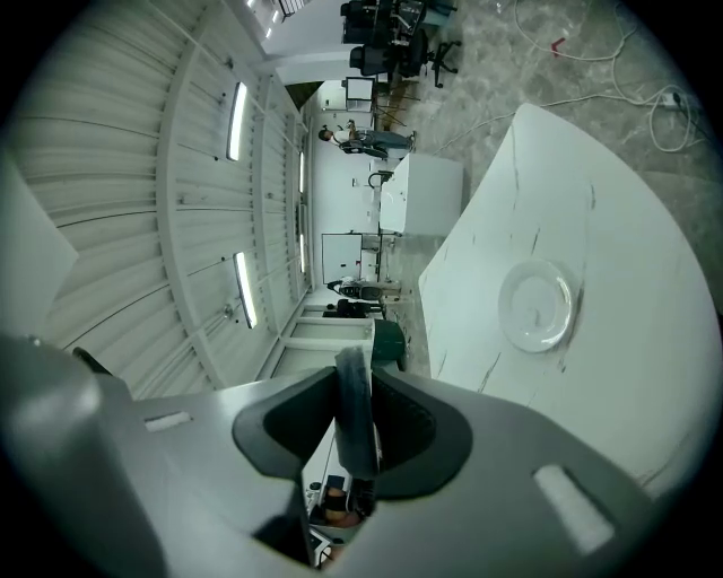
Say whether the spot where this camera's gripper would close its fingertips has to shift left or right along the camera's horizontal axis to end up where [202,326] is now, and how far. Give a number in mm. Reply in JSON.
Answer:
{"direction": "left", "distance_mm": 1803}

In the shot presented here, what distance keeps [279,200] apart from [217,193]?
2.394m

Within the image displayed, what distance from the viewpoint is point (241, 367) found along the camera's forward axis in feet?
8.299

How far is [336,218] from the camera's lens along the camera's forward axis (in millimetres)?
5054

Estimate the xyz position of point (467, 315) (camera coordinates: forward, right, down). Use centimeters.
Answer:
(42.7, 30.7, 8.3)

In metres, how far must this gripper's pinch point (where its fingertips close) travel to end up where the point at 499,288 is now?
0.382

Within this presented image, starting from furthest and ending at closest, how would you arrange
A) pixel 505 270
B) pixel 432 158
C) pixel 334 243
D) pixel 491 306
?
1. pixel 334 243
2. pixel 432 158
3. pixel 491 306
4. pixel 505 270

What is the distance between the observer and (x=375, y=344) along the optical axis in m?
3.191

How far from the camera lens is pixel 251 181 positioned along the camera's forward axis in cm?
263.5

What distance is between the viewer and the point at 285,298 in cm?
468.5

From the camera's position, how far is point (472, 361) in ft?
1.240

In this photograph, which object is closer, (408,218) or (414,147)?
(408,218)

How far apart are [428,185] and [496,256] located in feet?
4.970

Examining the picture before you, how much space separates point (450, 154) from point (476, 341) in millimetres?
2214

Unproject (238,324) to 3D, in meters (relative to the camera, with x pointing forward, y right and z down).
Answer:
(2.584, -2.081, 0.677)

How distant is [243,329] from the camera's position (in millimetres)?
2726

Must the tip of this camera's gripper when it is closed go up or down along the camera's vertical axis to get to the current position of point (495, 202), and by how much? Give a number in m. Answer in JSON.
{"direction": "up", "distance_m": 0.248}

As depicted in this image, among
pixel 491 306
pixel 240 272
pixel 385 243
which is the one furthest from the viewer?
pixel 385 243

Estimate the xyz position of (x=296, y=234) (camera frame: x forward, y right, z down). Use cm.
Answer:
(486.8, -186.1, -156.8)

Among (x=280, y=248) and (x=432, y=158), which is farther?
(x=280, y=248)

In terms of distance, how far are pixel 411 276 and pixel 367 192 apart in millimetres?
3321

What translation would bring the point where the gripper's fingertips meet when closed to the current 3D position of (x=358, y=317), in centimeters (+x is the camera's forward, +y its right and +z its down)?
(499.1, 2.6, 91.6)

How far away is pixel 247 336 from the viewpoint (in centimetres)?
284.9

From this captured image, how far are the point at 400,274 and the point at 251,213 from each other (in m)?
3.342

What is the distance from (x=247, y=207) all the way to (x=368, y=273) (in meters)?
4.654

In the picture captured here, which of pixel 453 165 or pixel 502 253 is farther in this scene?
pixel 453 165

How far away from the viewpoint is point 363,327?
191.19 inches
